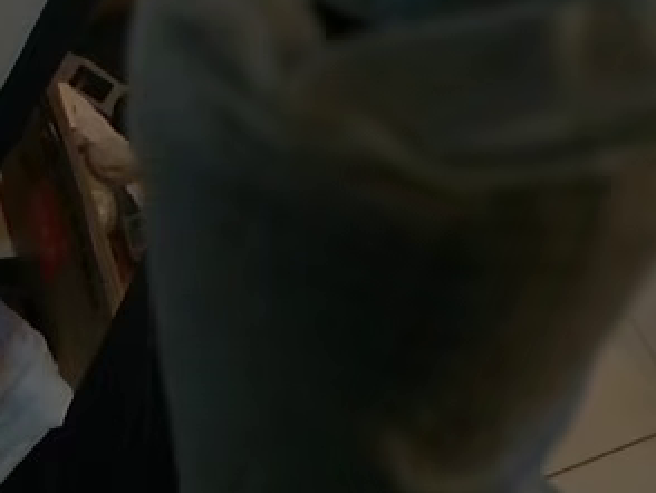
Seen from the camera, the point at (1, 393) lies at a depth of 70.5 centimeters.
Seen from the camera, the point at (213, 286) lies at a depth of 10.5 centimeters.
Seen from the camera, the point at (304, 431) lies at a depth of 11.0 centimeters.
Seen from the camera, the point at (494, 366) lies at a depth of 11.0 centimeters.
